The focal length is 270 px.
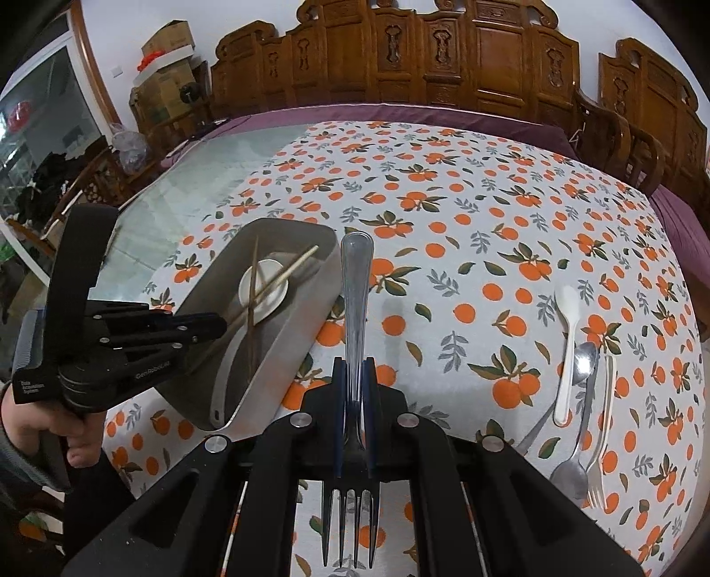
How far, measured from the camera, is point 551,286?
0.777 feet

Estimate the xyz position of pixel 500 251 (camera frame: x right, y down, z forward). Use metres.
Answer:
(0.165, -0.054, 0.274)

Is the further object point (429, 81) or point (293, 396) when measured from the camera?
point (429, 81)

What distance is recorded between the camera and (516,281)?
0.814 ft

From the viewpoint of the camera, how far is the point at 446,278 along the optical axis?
0.869ft

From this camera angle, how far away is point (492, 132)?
0.708 m

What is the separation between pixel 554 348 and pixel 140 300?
532mm

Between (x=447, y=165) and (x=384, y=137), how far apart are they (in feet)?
0.577

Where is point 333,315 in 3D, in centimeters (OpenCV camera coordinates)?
(-1.9, 1.5, 26.1)

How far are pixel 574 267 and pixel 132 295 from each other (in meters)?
0.645

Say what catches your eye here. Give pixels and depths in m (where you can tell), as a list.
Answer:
- metal fork [355, 284]: 0.149 m
- grey metal tray [310, 306]: 0.223 m
- white plastic spoon [569, 353]: 0.185 m
- white plastic fork [603, 421]

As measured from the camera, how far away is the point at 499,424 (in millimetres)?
177

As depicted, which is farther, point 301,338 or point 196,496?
point 301,338

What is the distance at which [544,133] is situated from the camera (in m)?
0.684

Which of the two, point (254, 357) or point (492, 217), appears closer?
point (254, 357)

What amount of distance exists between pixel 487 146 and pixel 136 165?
1.921 m

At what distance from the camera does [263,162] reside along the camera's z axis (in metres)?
0.515

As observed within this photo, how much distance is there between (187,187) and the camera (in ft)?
1.784
